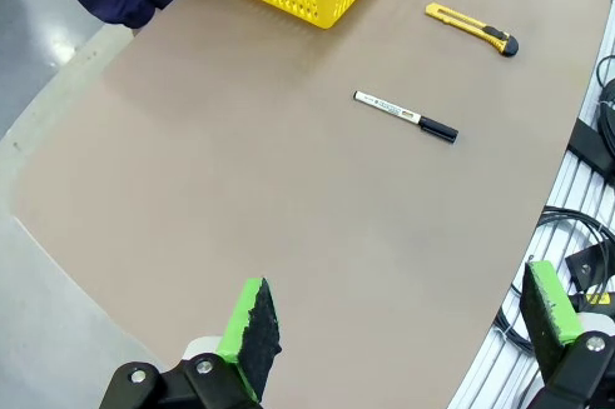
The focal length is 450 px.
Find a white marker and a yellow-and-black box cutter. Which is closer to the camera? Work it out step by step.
White marker: at (406, 115), depth ≈ 55.4 cm
Yellow-and-black box cutter: at (472, 29), depth ≈ 62.5 cm
Compare the depths: 55.4 < 62.5
Answer: white marker
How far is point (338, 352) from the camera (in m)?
0.428
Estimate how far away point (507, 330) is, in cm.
56.6
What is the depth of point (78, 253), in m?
0.448
